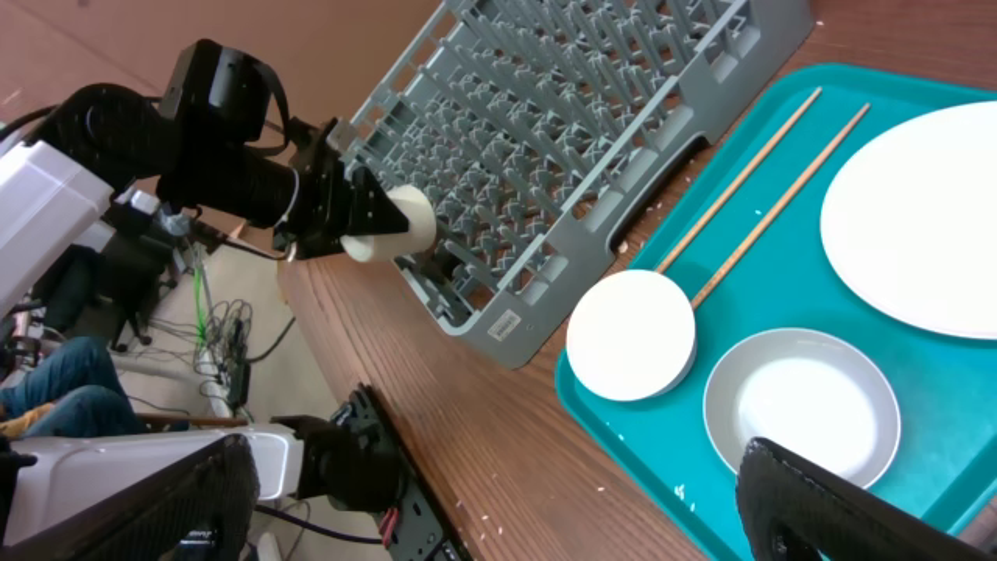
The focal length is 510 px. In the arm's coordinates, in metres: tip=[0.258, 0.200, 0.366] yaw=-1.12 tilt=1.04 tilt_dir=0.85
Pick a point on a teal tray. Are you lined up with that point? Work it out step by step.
Teal tray: at (781, 290)
Where the gripper would land if lowered straight down: (773, 525)
Error right in the picture ≈ 0.047 m
Error up in the picture ≈ 0.182 m
Picture right, in the arm's axes = (cos(yaw), sin(yaw)) = (cos(-1.12), sin(-1.12)) = (0.436, -0.900)
Picture up, in the arm's axes = (-sin(yaw), cos(yaw)) = (0.900, 0.436)
Move = error right × picture right + error up × picture up = 0.047 × (0.436, -0.900) + 0.182 × (0.900, 0.436) = (0.184, 0.037) m
Target = tip + move = (0.258, 0.200) + (0.184, 0.037) = (0.442, 0.237) m
Distance to move = √(0.184² + 0.037²) = 0.188 m
Lined up (within 0.02 m)? 0.188 ≥ 0.02, so no
